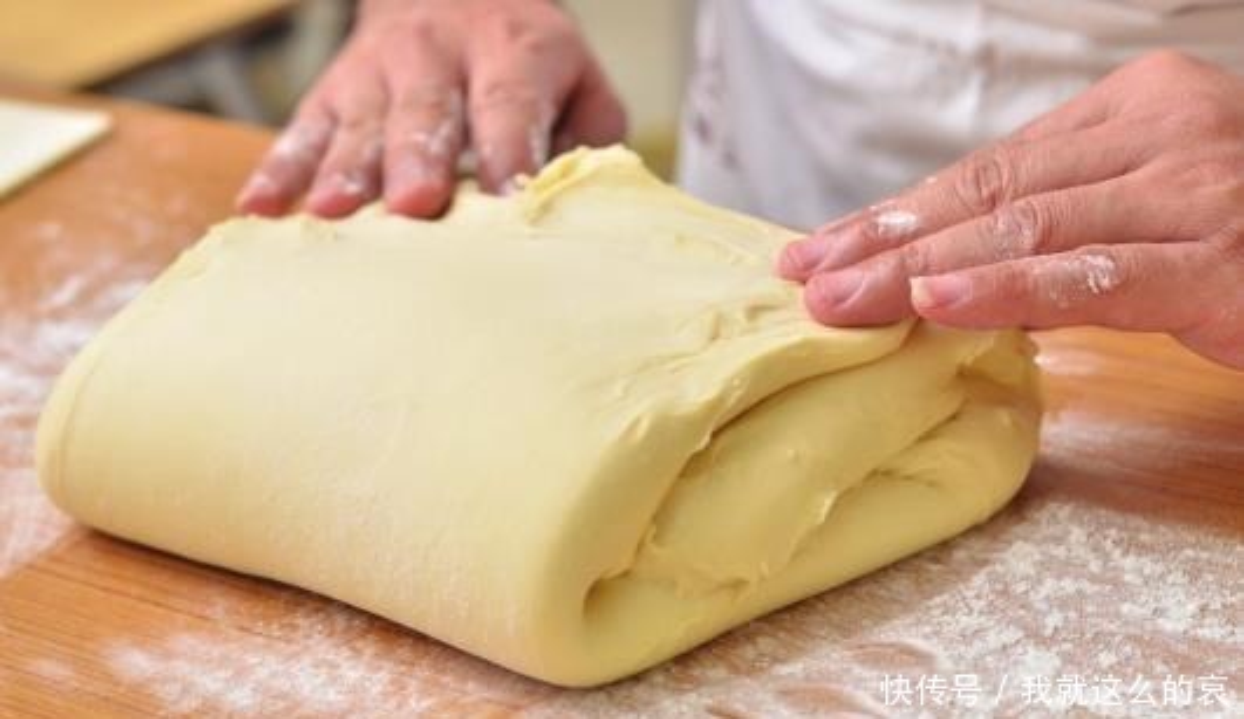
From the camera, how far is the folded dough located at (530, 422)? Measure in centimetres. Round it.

66 cm

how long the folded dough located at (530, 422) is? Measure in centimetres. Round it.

25 cm

